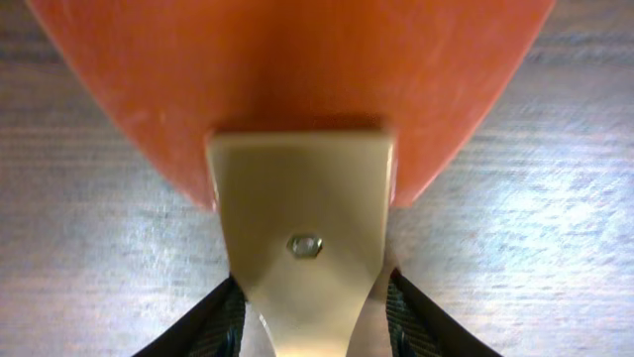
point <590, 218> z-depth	8.5 centimeters
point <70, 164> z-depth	7.8 centimeters
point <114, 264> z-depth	9.3 centimeters
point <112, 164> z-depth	7.8 centimeters
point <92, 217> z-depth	8.6 centimeters
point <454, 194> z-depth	8.2 centimeters
